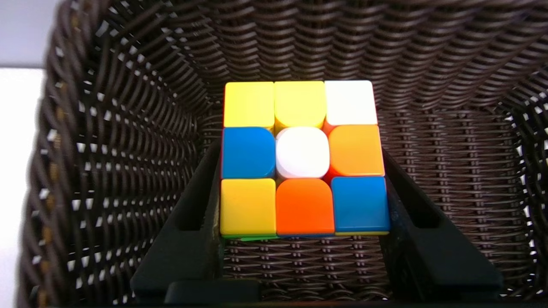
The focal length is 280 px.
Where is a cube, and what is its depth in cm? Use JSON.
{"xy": [302, 158], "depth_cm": 9.8}
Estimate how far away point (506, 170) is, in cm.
19.9
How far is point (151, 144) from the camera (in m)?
0.158
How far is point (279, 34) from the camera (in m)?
0.144
